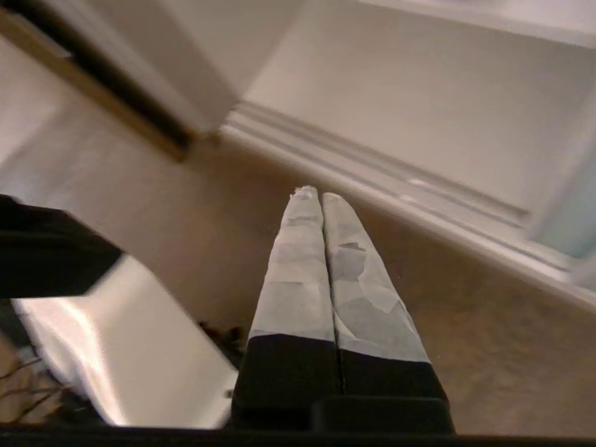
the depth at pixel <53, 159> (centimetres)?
133.5 centimeters
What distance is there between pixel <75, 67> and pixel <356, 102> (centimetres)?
62.4 centimeters
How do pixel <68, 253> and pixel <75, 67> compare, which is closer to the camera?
pixel <68, 253>
